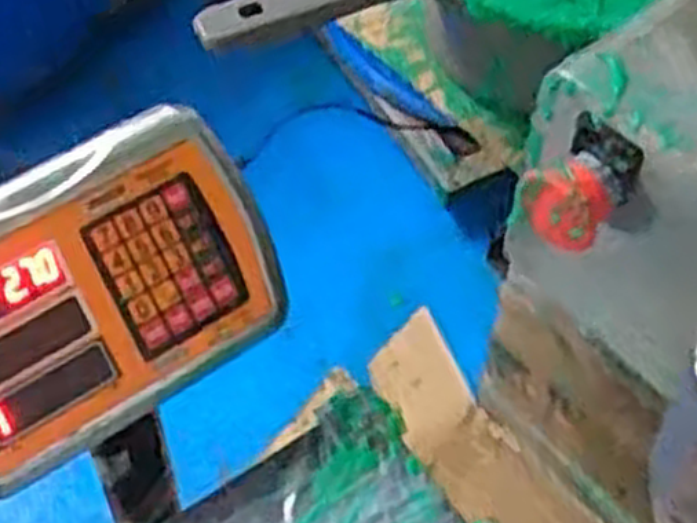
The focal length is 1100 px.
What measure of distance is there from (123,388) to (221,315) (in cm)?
7.7

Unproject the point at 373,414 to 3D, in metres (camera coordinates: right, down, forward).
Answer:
(0.016, 0.105, 0.789)

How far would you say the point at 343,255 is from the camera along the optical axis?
4.605ft

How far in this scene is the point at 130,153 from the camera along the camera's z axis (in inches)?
26.92

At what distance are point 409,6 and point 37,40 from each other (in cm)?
114.3

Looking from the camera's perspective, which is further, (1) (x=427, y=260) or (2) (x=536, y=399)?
(1) (x=427, y=260)

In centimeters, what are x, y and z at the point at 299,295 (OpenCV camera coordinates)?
(-6.3, 4.2, 141.6)

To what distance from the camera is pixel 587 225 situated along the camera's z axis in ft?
1.54

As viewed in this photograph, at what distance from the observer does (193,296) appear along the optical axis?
70.5 cm

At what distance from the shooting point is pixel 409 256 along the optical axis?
4.605ft

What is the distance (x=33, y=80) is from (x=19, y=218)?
1109 mm

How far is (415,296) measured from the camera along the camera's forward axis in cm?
141.8

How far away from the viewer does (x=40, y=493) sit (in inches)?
50.01

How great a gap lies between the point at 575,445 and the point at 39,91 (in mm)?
1034

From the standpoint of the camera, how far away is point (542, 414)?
1050 mm

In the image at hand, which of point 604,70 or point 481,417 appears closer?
point 604,70

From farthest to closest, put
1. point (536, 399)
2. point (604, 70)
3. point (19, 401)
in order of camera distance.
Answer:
point (536, 399)
point (19, 401)
point (604, 70)

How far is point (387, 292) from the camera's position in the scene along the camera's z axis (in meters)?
1.42

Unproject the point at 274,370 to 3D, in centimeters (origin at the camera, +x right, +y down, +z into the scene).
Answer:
(-9.5, 13.8, 142.5)

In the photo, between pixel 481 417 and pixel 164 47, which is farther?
pixel 164 47

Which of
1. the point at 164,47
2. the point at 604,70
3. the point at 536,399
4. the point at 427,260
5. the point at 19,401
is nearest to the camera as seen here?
the point at 604,70

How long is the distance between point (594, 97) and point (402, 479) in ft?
1.21

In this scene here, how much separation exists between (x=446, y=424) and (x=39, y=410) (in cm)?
57.6
